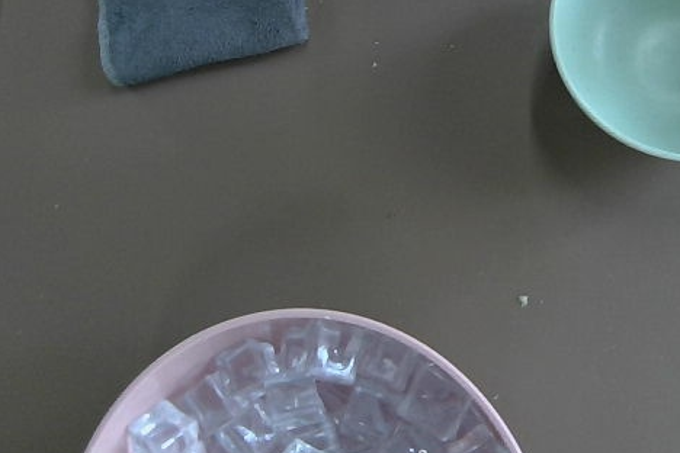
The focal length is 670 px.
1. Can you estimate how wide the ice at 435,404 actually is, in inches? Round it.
1 inch
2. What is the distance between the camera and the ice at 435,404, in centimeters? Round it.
28 centimeters
